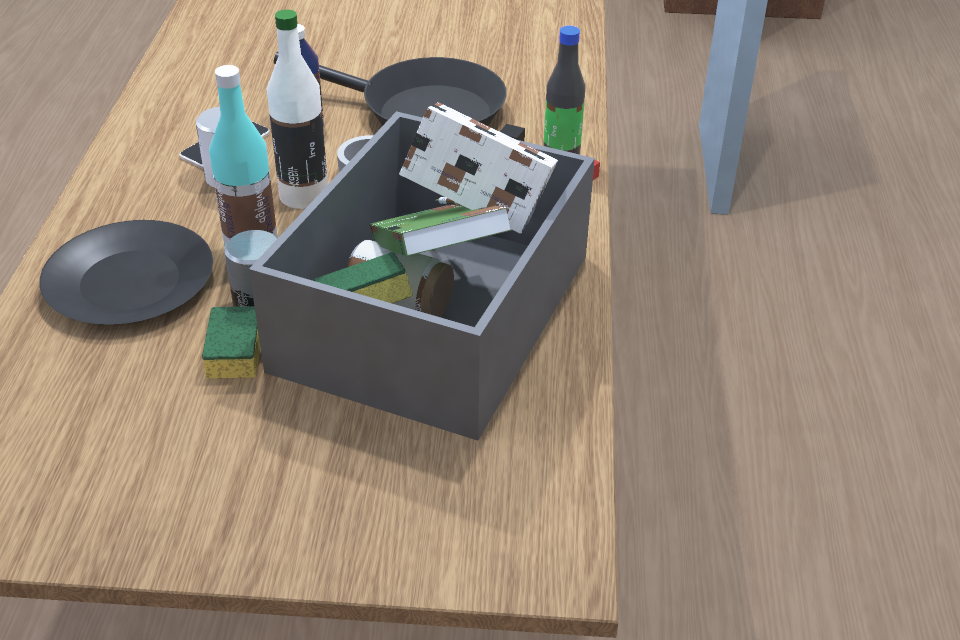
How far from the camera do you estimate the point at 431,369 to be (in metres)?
1.393

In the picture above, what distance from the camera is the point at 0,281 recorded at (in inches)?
114.29

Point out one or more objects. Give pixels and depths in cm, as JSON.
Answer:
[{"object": "bottle", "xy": [565, 96], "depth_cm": 179.9}]

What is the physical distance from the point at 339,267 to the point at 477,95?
56.9 centimetres

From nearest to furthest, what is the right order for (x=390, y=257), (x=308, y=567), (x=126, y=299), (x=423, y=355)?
(x=308, y=567), (x=423, y=355), (x=390, y=257), (x=126, y=299)

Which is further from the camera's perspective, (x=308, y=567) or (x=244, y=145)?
(x=244, y=145)

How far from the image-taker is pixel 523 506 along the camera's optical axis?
4.462 feet

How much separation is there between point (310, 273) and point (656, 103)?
2262 millimetres

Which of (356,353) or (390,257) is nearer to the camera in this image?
(356,353)

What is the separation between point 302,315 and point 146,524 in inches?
11.85

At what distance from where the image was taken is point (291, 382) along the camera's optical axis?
151.1 cm

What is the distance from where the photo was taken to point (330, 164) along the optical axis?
189.6 centimetres

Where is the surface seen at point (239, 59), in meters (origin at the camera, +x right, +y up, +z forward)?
(-0.439, 0.475, 2.155)

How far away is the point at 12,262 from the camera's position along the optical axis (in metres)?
2.961

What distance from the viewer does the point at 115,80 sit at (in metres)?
3.659

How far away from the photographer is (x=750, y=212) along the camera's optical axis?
3.165m

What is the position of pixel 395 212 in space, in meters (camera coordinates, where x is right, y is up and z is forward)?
(-0.126, 0.160, 1.763)

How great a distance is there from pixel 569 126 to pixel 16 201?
6.279ft
